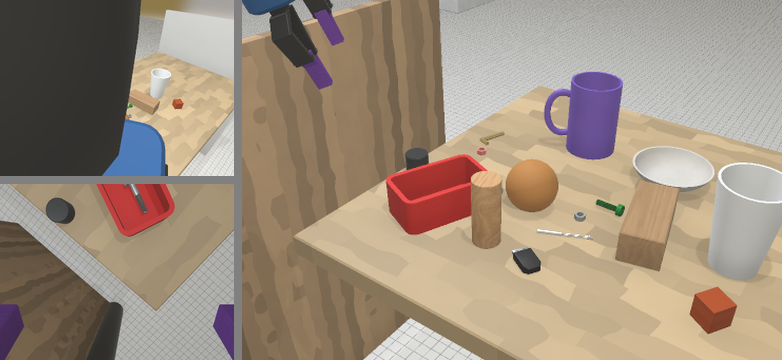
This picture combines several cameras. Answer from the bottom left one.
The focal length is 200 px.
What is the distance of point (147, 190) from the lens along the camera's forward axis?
0.27 m

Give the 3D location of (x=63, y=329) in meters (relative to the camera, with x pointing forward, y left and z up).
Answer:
(0.541, 0.144, -0.155)

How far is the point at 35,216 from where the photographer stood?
930 mm

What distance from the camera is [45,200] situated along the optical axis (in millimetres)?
288

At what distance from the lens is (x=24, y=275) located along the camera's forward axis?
0.62m

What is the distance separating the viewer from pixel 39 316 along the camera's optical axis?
1.677 feet

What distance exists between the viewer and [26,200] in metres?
0.92

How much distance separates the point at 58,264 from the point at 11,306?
820 mm

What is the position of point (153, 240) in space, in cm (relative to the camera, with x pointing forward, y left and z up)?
(28.2, -5.3, 4.5)

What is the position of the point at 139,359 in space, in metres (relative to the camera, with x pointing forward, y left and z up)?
(0.994, -0.110, -0.433)

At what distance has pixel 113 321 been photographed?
0.74 metres

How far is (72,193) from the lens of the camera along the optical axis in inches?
11.12

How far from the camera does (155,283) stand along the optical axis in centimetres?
29.1
